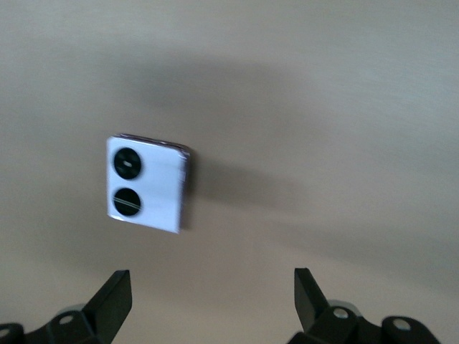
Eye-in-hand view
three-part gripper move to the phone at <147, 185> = 7 centimetres to the left; 4 centimetres up; 10 centimetres forward
